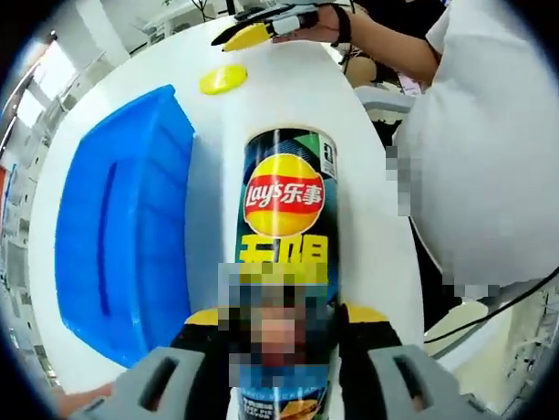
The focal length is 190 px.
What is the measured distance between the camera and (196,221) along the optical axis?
0.541ft

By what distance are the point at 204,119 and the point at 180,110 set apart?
0.167 feet

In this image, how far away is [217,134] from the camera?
0.630 feet

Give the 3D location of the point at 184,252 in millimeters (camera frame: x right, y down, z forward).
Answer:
(-86, 38, 155)

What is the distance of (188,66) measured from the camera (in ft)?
0.842

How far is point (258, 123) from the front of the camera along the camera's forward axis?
192 mm

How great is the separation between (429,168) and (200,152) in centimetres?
25.9

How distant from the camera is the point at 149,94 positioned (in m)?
0.128

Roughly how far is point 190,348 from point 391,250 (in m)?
0.161

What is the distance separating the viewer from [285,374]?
0.063 metres

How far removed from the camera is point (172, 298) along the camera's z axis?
0.387 ft

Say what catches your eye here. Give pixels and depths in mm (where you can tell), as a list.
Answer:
- blue box [116,240]
- white bench [297,93]: 203 mm
- lid [223,78]: 217 mm

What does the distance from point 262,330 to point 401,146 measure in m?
0.277

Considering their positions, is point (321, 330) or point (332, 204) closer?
point (321, 330)

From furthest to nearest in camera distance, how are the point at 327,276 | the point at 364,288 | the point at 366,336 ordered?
the point at 364,288 → the point at 327,276 → the point at 366,336

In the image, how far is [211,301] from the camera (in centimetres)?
14.3

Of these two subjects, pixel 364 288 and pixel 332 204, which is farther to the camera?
pixel 364 288

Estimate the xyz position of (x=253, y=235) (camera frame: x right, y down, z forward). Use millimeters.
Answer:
(-13, 12, 94)
